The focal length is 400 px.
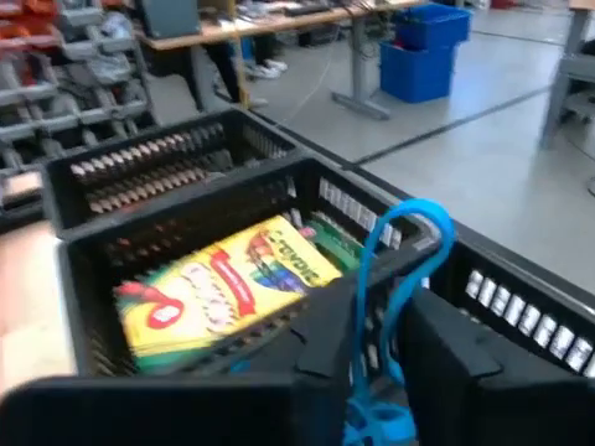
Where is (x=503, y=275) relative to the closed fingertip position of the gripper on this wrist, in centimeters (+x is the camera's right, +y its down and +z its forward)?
(6.8, 0.3, 5.5)

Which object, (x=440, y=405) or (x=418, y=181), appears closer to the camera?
(x=440, y=405)

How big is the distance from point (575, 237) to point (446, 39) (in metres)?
2.083

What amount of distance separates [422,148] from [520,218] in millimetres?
921

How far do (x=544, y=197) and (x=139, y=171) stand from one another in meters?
2.264

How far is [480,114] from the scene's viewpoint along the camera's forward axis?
10.015ft

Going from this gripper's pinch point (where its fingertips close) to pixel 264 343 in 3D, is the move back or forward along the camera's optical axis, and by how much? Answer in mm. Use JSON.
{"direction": "forward", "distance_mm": 40}

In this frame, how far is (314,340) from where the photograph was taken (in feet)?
0.226

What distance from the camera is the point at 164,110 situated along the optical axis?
132.16 inches

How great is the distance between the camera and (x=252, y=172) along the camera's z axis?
0.835 feet

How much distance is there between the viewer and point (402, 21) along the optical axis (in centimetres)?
328.6

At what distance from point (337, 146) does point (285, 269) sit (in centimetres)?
267.3

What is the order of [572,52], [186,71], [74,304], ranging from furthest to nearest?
1. [186,71]
2. [572,52]
3. [74,304]

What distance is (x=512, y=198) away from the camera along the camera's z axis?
2.077 meters

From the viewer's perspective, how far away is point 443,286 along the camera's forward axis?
0.619 ft

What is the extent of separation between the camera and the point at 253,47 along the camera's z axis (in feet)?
13.128

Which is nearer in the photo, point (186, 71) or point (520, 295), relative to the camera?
point (520, 295)

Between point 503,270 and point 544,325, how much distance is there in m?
0.026

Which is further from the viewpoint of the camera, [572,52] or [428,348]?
[572,52]

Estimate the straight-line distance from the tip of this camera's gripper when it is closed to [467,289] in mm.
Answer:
93

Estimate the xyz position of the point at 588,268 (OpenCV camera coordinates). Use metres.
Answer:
(1.239, 0.193, 1.600)

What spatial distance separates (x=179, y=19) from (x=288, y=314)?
233.7cm

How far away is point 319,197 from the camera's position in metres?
0.261

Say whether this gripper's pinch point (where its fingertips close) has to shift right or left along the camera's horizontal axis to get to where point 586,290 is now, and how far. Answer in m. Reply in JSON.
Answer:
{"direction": "right", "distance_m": 1.143}

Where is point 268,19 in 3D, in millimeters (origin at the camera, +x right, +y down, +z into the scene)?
(-177, -1267, 2513)

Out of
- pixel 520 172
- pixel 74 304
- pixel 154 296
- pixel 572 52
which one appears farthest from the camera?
pixel 520 172

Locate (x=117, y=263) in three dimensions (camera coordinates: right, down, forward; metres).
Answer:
(-0.098, 0.022, 0.227)
